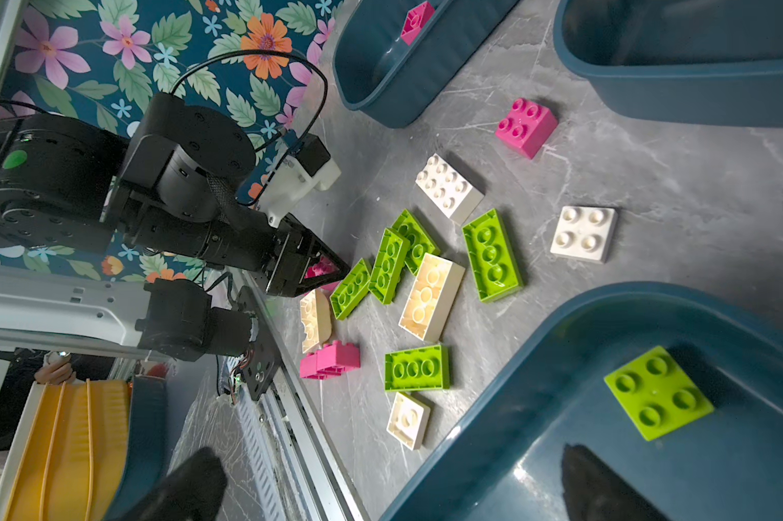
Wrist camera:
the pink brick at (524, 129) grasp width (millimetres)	34
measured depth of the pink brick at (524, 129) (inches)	10.1
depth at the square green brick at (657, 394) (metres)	0.165
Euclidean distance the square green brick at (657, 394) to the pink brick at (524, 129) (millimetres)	181
